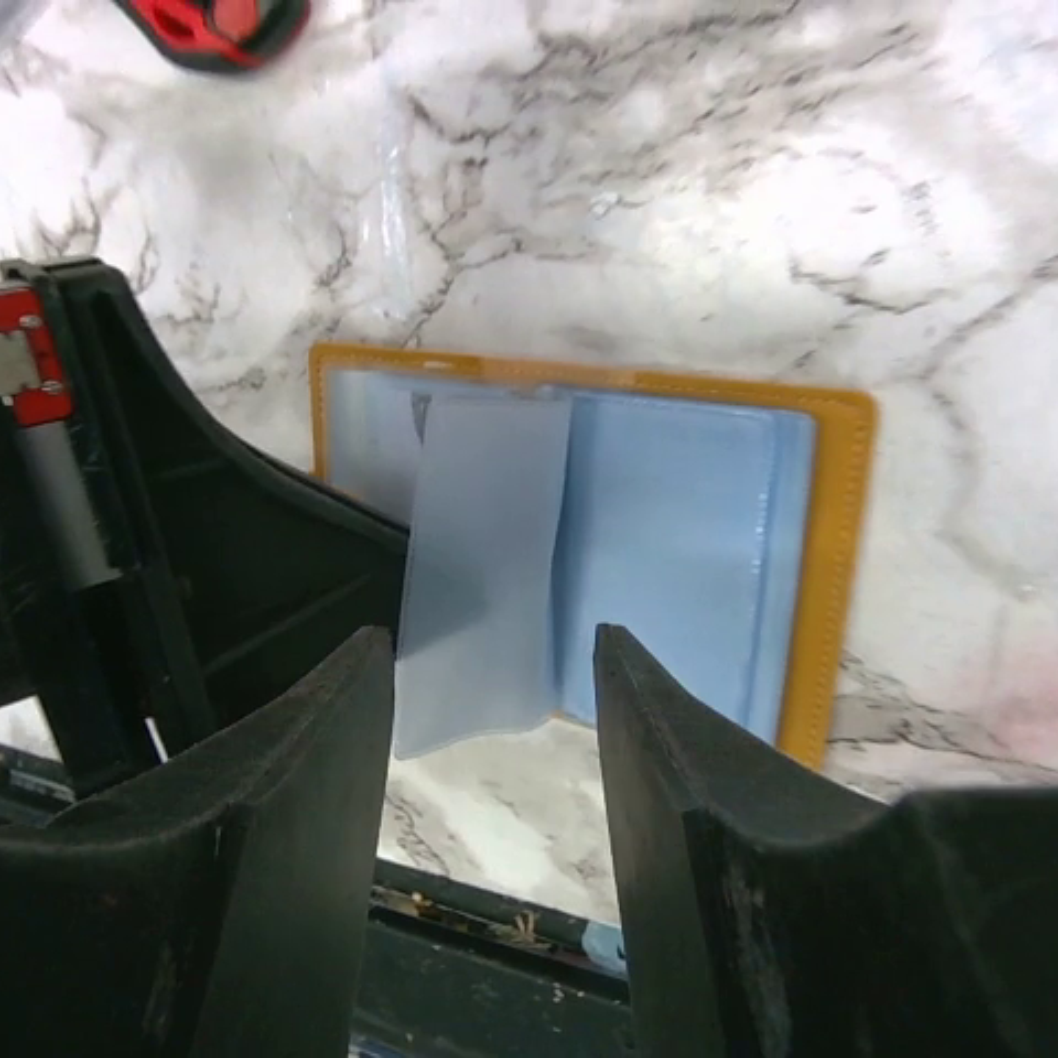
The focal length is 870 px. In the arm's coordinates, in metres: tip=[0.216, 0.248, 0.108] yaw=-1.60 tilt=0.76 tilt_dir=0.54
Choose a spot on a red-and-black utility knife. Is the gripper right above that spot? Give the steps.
Red-and-black utility knife: at (199, 34)
Spot straight below the gripper: (652, 537)
Gap right in the image: about -0.126 m
Gap up in the image: about 0.131 m
Image right, in the arm's axes = (cos(yaw), sin(yaw)) = (cos(-1.60), sin(-1.60)) = (-0.029, -1.000)
Image up, in the arm's axes = (-sin(yaw), cos(yaw)) = (1.000, -0.029)
Move = gap right * image right + gap up * image up = -0.126 * (-0.029, -1.000) + 0.131 * (1.000, -0.029) = (0.135, 0.122) m
Goal = tip + move = (0.216, 0.248) + (0.135, 0.122) = (0.351, 0.370) m
Distance to move = sqrt(0.135^2 + 0.122^2) = 0.182 m
Lined up (within 0.02 m)? 0.182 >= 0.02, so no
